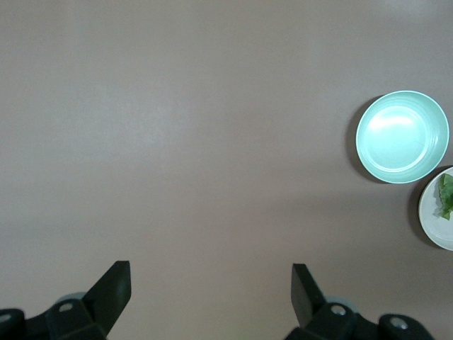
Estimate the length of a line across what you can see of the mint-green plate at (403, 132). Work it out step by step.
Real size ≈ 19.8 cm
Edge pixels: (402, 91), (402, 183)
Apparent size = 183 - 91 = 92 px
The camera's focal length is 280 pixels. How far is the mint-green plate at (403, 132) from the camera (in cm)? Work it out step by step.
Depth = focal length * real size / apparent size = 280 * 19.8 / 92 = 60.3 cm
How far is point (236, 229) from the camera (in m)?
0.64
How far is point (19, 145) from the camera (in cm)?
62.4
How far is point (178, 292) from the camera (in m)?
0.66
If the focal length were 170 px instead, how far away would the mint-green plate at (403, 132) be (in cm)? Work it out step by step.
Depth = focal length * real size / apparent size = 170 * 19.8 / 92 = 36.6 cm
